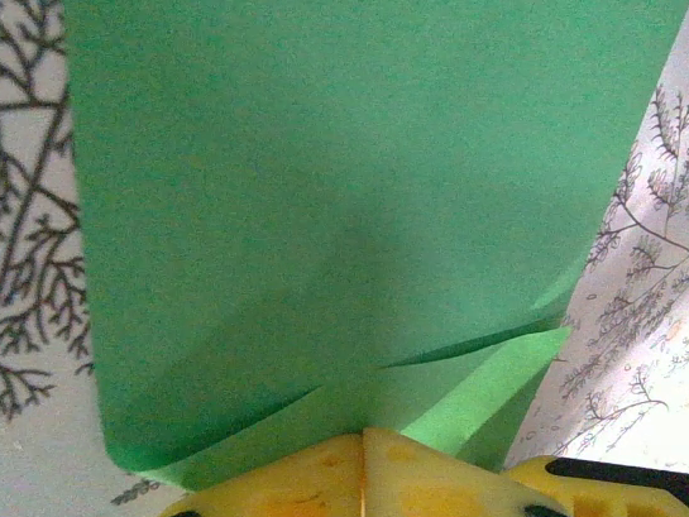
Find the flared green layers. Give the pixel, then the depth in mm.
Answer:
(348, 199), 67 mm

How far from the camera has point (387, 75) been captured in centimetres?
6.2

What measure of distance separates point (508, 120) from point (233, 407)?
60mm

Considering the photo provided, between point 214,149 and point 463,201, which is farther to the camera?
point 463,201

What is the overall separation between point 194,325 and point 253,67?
0.102ft

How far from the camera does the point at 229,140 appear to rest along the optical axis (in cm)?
5.4

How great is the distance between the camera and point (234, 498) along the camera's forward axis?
66 mm

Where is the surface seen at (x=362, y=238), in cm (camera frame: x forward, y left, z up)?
(7.1, -0.3, 0.3)

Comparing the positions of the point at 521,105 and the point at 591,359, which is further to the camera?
the point at 591,359

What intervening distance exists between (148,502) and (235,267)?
0.037 meters

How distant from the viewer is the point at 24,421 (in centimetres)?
5.4

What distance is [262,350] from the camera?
69 mm

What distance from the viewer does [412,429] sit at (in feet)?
0.326

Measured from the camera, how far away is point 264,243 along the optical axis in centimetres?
6.2

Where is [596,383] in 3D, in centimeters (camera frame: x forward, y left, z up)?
(15.2, -7.9, -3.9)

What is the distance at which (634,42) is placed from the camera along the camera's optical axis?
0.286ft

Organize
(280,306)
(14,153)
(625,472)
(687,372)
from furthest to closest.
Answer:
1. (687,372)
2. (625,472)
3. (280,306)
4. (14,153)
